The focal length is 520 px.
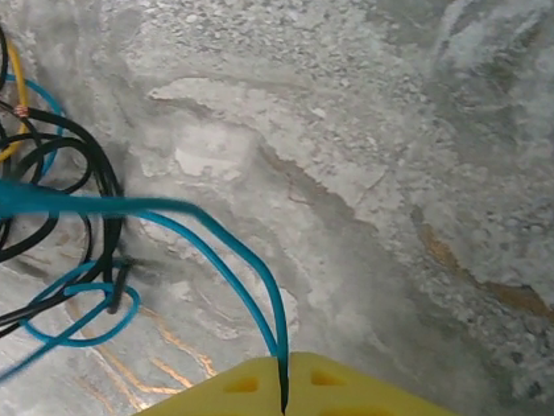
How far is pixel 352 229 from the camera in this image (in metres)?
0.12

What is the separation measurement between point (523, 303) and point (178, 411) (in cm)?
7.1

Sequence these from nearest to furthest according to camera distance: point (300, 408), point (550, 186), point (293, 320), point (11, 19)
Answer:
point (300, 408) → point (550, 186) → point (293, 320) → point (11, 19)

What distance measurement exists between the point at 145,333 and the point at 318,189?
2.44 inches

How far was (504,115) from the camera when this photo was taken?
107 millimetres

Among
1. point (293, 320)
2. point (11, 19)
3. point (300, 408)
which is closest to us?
point (300, 408)

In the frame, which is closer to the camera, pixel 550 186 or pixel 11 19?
pixel 550 186

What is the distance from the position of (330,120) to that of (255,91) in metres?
0.02

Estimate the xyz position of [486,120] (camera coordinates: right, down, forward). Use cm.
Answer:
(4.5, -1.9, 10.9)

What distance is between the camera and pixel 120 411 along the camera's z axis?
5.61 inches

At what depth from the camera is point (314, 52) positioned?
4.95 inches

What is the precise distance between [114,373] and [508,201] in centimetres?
11.1

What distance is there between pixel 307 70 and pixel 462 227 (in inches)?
2.06

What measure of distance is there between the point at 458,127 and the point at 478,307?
38 millimetres

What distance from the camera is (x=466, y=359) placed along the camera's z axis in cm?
10.8

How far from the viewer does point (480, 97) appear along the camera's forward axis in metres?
0.11

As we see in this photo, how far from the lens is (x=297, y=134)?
0.13 m

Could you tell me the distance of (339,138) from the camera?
4.80 inches

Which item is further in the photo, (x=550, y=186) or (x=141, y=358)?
(x=141, y=358)

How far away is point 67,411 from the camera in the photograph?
0.15 metres

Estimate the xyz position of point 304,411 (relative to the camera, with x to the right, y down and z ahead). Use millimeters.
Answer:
(4, 28, 72)

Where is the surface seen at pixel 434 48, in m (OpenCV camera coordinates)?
(0.035, -0.036, 0.114)

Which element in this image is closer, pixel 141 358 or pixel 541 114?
pixel 541 114
